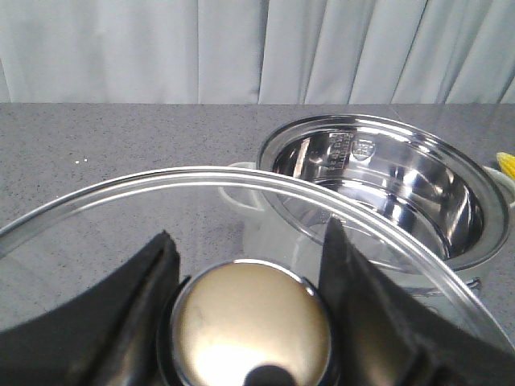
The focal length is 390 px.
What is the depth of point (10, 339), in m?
0.067
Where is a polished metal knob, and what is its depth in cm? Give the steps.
Position in the image: (251, 322)
Edges: (171, 322), (328, 322)
Apparent span = 328 − 171 = 157 px
Physical span ≈ 3.9 cm
Depth = focal length × physical span ÷ apparent span = 390 × 3.9 ÷ 157 = 9.7 cm
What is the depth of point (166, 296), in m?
0.106
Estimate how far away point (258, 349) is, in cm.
9.1
